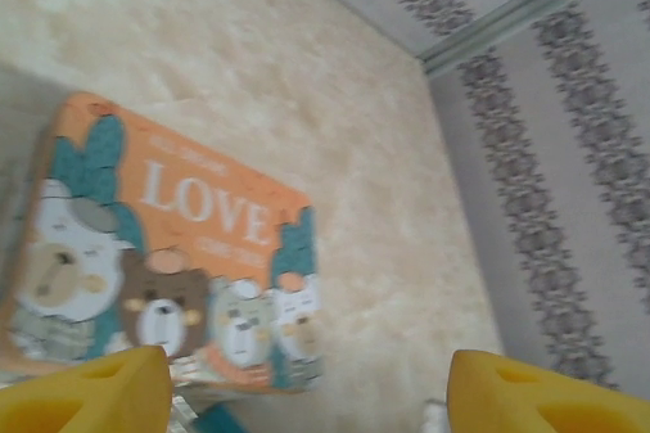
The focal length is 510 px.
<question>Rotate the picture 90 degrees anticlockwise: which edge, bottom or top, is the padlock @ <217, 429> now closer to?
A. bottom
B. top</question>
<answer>A</answer>
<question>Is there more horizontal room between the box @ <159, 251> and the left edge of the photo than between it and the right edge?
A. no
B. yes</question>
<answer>A</answer>
